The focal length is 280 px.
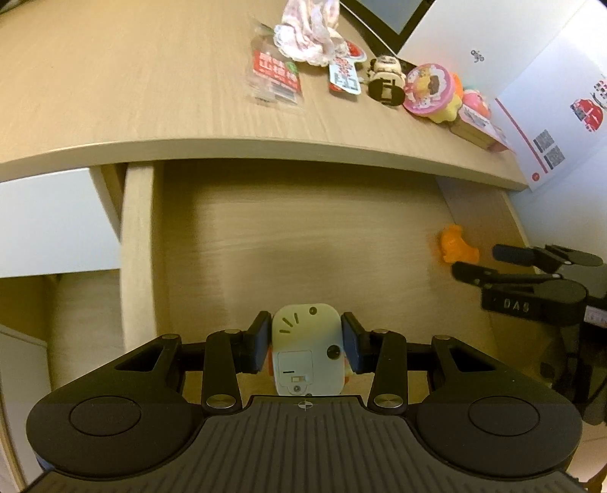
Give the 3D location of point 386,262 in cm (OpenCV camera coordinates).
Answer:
(8.8, 1.1, 28.9)

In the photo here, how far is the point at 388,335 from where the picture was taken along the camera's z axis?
0.098 m

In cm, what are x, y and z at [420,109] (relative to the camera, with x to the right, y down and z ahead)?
(9.9, -11.9, 19.9)

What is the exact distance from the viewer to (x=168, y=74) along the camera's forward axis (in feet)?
0.460

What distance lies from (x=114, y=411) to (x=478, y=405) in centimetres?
8.7

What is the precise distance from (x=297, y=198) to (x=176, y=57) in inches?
6.97

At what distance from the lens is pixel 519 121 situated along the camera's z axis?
27.1 cm

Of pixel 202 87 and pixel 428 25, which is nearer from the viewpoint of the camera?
pixel 202 87

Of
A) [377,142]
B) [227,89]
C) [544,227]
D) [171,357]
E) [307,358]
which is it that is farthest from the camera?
[544,227]

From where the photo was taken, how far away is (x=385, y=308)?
266mm

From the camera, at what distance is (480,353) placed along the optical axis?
0.075 metres

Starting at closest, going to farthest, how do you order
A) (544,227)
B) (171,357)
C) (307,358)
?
(171,357) → (307,358) → (544,227)

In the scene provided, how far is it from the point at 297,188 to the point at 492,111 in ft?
1.057

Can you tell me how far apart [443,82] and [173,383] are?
0.255m

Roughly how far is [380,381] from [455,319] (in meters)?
0.280

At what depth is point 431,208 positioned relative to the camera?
358 mm

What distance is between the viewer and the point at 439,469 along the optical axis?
0.120ft

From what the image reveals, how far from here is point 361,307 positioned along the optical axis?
257 mm

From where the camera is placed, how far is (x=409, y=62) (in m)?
0.239

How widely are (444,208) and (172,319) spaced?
37.1cm

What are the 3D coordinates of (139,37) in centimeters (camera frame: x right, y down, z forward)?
(-13.4, -17.6, 15.0)

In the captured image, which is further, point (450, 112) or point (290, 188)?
point (290, 188)
